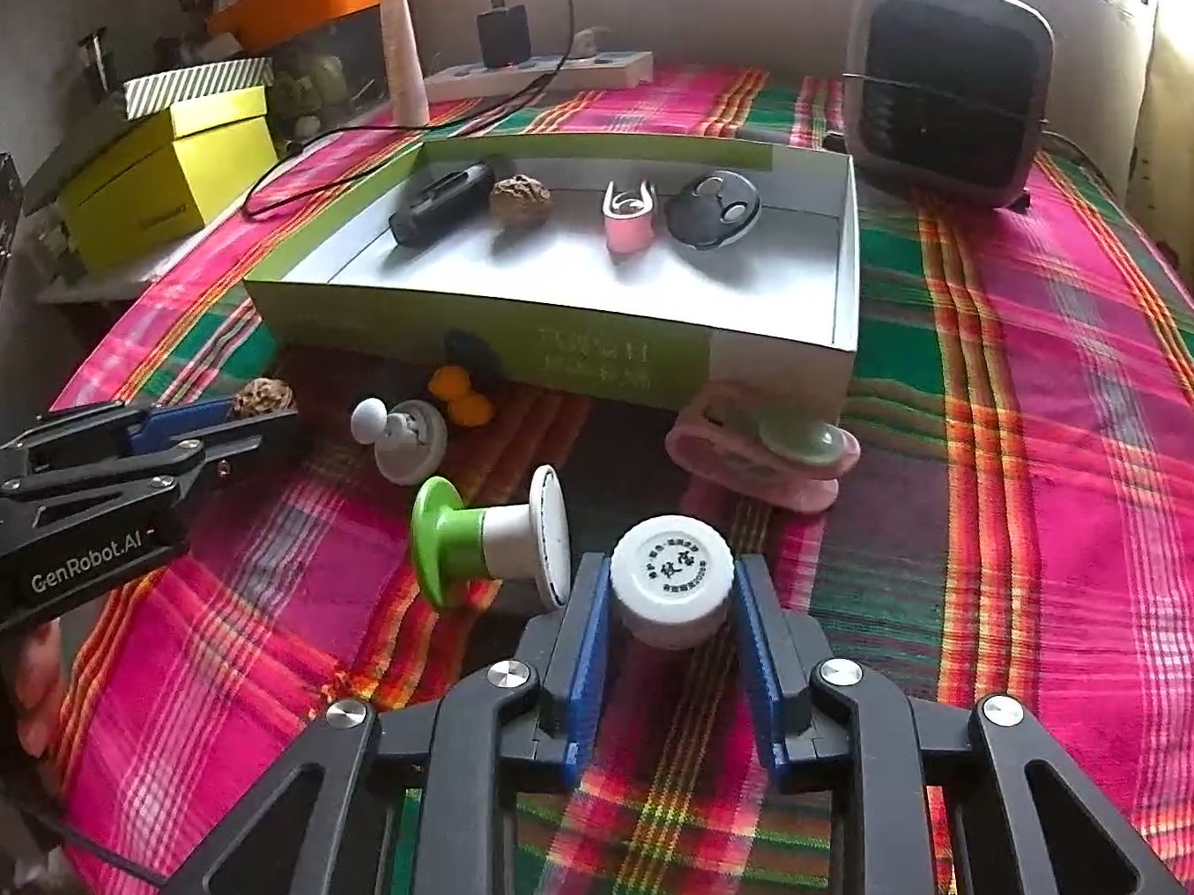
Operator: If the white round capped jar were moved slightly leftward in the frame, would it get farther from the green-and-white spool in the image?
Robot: no
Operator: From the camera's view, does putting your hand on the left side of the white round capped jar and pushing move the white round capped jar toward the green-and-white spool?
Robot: no
